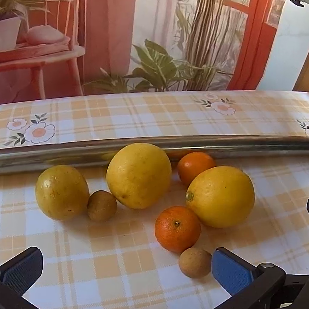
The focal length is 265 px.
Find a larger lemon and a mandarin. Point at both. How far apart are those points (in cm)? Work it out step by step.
Larger lemon: at (138, 175), depth ≈ 21.2 cm
Mandarin: at (177, 230), depth ≈ 20.1 cm
Difference across the image ≈ 5.2 cm
Depth difference = 21.2 − 20.1 = 1.1 cm
Total distance = √(difference across the image² + depth difference²) = √(5.2² + 1.1²) = 5.3 cm
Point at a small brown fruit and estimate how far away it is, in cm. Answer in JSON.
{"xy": [195, 261], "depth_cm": 19.1}
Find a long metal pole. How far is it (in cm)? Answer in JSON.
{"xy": [96, 154], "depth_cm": 25.4}
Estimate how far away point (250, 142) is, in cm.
28.2
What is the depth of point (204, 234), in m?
0.23
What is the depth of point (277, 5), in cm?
47.2
